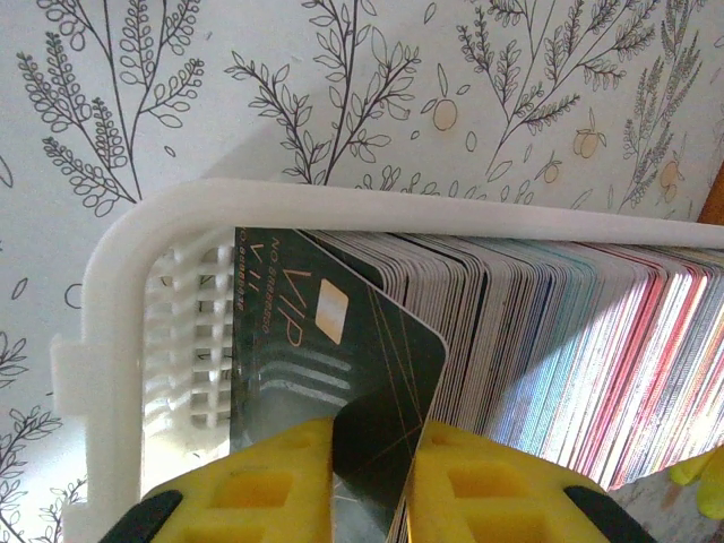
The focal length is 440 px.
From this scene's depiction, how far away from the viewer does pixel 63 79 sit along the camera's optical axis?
0.089 metres

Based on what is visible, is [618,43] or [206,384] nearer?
[206,384]

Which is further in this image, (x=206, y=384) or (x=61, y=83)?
(x=206, y=384)

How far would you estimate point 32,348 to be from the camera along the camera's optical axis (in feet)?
0.343

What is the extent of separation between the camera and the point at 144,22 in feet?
0.301

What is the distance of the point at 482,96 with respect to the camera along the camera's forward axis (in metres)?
0.137

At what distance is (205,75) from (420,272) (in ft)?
0.225

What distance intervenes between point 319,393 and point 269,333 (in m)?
0.022

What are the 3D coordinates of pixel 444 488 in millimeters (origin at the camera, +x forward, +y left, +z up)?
(64, -11, -32)

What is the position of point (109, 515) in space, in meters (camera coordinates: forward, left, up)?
(0.085, 0.050, -0.047)

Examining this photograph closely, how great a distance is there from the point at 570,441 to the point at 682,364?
51mm

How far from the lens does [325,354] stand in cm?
8.5

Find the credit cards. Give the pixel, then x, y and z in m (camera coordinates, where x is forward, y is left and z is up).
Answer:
(566, 351), at (0.107, -0.049, -0.019)

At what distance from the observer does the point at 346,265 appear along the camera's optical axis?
0.077 meters

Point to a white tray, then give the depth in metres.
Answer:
[113,293], 0.070 metres

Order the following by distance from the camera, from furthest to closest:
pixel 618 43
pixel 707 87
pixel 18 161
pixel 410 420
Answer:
pixel 707 87 → pixel 618 43 → pixel 18 161 → pixel 410 420

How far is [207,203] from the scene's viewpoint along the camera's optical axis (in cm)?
7.1

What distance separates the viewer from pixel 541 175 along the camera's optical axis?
0.161m

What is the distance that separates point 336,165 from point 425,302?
59mm
